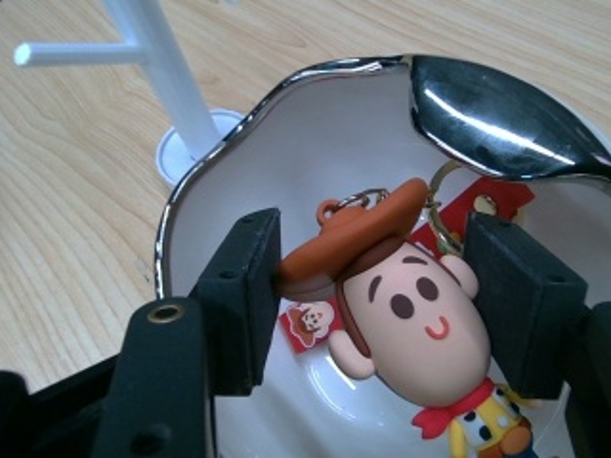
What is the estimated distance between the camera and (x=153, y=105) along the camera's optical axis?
11.23 inches

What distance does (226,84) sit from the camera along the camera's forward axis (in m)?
0.28

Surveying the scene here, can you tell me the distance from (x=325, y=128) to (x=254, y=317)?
7.7 cm

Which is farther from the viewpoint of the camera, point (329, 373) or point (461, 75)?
point (329, 373)

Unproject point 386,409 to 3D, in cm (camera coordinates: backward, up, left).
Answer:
(-16.6, -7.3, -3.3)

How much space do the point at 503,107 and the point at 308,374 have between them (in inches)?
5.29

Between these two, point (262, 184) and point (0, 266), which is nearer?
point (262, 184)

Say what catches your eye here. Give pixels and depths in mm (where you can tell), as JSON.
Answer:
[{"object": "cowboy-doll keychain", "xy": [411, 317]}, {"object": "white dish", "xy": [222, 172], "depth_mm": 133}, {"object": "small red tag", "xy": [310, 321]}]

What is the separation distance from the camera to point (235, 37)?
0.31 m

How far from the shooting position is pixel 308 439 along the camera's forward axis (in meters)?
0.16

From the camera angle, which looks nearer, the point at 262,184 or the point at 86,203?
the point at 262,184

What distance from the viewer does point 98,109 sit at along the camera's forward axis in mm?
294

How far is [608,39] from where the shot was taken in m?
0.24

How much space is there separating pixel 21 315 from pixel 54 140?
123 millimetres

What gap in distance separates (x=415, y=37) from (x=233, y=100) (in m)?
0.13

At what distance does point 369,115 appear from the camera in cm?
12.8

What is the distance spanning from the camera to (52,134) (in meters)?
0.29

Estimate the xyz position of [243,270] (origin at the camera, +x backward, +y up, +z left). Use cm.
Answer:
(-7.6, -0.7, 1.1)
